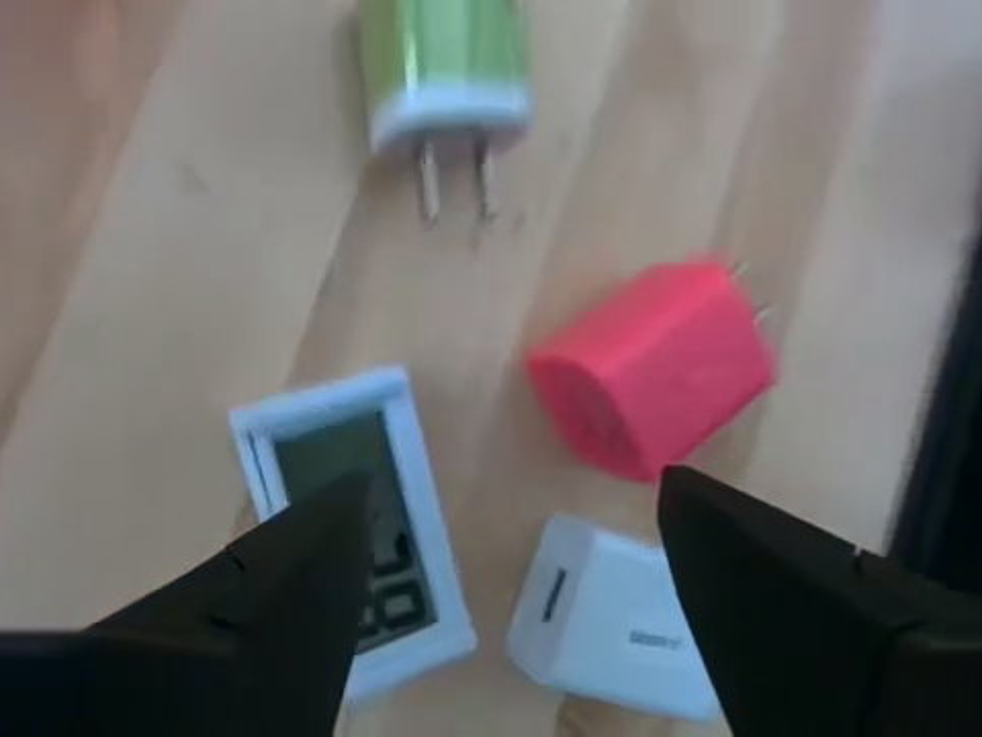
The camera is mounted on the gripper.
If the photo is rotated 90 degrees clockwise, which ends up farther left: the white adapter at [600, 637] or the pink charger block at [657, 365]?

the white adapter

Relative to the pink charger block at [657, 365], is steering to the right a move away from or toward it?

toward

